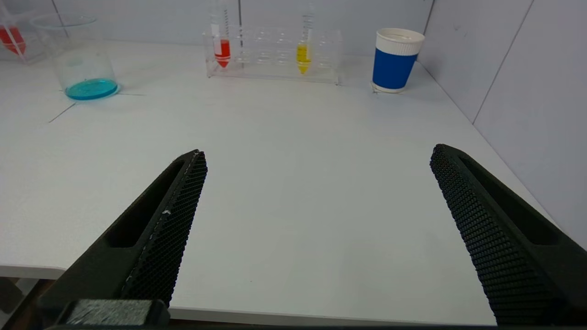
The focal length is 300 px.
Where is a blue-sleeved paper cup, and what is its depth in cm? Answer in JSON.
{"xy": [398, 44], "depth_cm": 45.9}
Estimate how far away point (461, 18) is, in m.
0.495
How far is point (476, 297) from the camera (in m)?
0.224
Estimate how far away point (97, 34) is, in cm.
41.1
